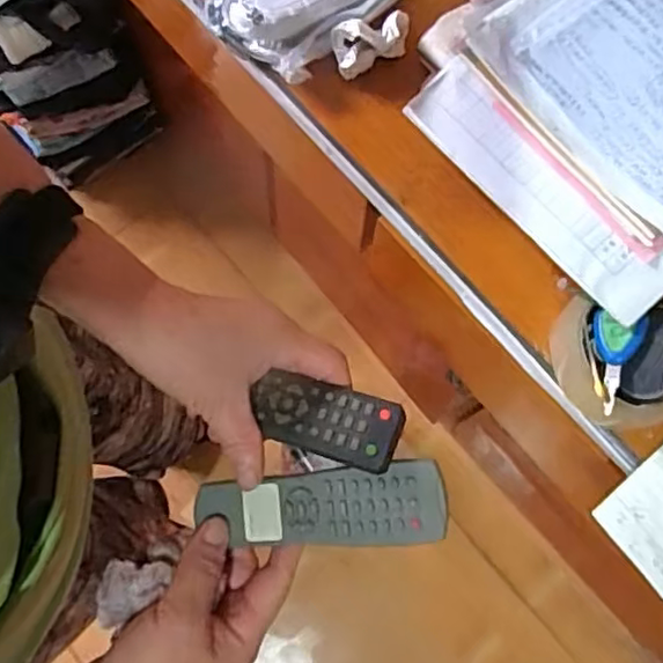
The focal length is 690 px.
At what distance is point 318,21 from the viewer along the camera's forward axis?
0.530 meters

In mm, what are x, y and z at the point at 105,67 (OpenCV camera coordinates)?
(-391, -459, 1186)

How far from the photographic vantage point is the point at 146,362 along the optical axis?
0.366m

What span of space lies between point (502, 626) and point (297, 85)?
966mm

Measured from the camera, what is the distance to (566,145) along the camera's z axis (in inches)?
17.45

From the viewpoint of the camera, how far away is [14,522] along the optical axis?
38.4cm

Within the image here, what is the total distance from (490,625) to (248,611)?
2.926ft

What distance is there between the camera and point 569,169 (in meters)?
0.448

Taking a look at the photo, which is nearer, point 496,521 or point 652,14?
point 652,14

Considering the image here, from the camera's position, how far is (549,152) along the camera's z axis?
1.477 feet

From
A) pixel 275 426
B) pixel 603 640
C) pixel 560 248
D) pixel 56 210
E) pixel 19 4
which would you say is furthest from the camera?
pixel 603 640

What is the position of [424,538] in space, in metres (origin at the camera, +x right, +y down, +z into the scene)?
(0.050, 0.109, 0.380)

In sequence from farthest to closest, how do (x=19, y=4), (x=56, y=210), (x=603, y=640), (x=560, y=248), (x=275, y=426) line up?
1. (x=603, y=640)
2. (x=19, y=4)
3. (x=560, y=248)
4. (x=275, y=426)
5. (x=56, y=210)

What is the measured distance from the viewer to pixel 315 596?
122.5 cm

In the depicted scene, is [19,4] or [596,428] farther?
[19,4]

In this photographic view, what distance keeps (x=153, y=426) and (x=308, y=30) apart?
0.546m

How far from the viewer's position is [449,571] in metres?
1.205

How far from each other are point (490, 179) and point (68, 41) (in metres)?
0.821

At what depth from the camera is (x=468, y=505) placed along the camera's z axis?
47.90 inches

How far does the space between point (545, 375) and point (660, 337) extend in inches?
3.16

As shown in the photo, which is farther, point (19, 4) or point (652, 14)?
point (19, 4)

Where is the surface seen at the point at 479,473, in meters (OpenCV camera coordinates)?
(0.257, 0.243, 1.218)

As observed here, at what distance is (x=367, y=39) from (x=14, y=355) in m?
0.348
